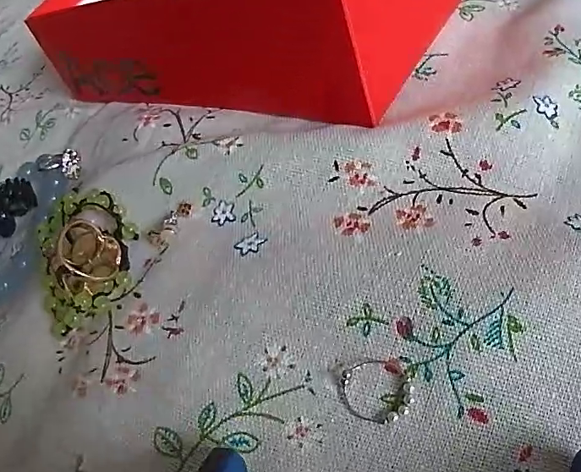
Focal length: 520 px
[INFO] deeper object, pixel x=505, y=14 vs pixel x=493, y=247: pixel x=505, y=14
[INFO] depth at pixel x=139, y=38 (mm): 190
[INFO] estimated depth of pixel x=221, y=48 (mm): 173
[INFO] nearer of pixel x=390, y=233 and pixel x=524, y=343: pixel x=524, y=343
[INFO] pixel x=103, y=439 distance from viewpoint (mm): 129
